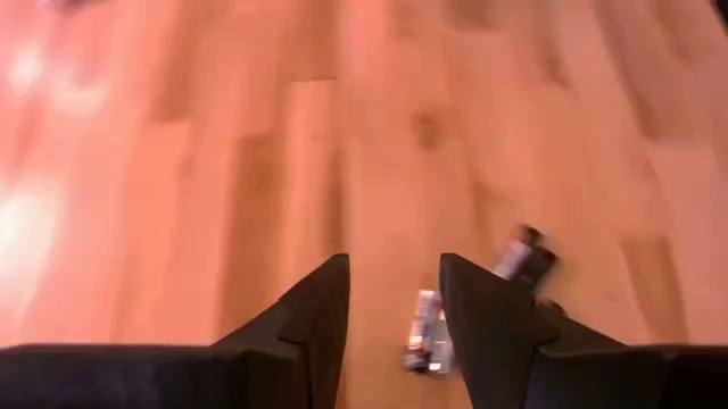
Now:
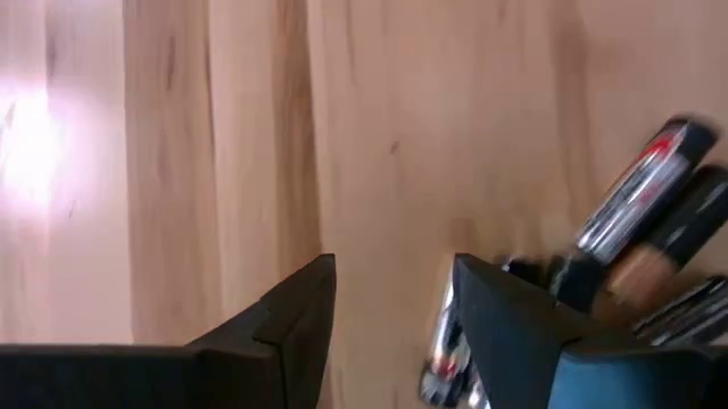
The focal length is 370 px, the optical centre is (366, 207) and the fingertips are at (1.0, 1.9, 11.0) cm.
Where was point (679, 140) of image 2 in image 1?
[521, 235]
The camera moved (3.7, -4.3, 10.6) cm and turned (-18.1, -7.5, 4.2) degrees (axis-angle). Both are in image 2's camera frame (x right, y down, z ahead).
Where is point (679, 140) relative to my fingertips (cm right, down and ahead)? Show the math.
Match in image 1: (521, 235)
Lens distortion: small
Corrected for the turn = (521, 235) rotated by (18.1, 7.5, -4.2) degrees = (586, 99)
Disparity in x = 586 - 679 = -93 px
Pixels from centre = 586 - 366 = 220 px
Depth = (focal length · move right - pixels from centre · move ahead) / disparity = (370 · 3.7 - 220 · 10.6) / (-93) = (1369 - 2332) / (-93) = -963 / (-93) = 10.4 cm
Right of the camera = (x - centre x) · depth / focal length = (679 - 366) · 10.4 / 370 = 8.8 cm
Down from the camera = (y - centre y) · depth / focal length = (140 - 207) · 10.4 / 370 = -1.9 cm
Offset = (right, down, depth) - fingertips = (8.8, -1.9, 10.4) - (1.0, 1.9, 11.0) = (7.8, -3.8, -0.6) cm
Between the fingers? no
